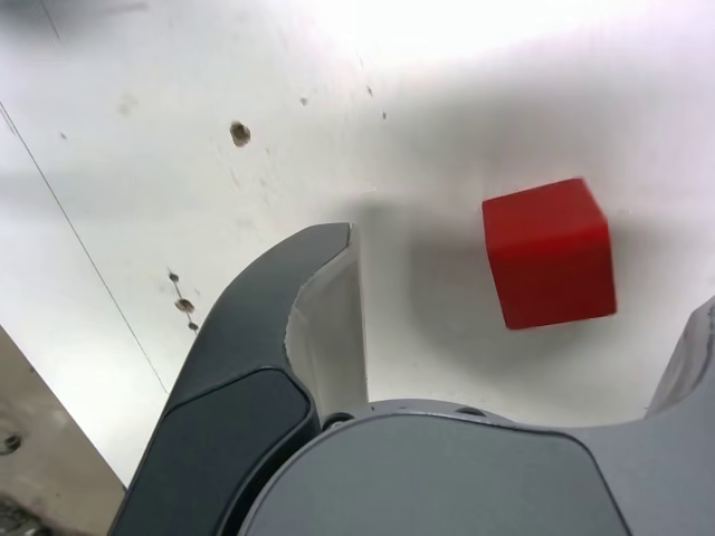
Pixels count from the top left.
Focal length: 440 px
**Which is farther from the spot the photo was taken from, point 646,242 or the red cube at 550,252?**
Point 646,242.

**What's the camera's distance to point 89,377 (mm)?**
323 mm.

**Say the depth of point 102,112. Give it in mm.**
198 mm.

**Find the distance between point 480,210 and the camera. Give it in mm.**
191 mm.

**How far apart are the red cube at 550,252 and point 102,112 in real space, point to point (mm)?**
201 mm.

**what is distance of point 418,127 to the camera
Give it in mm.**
176 mm.

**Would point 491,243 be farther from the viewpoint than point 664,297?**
No.

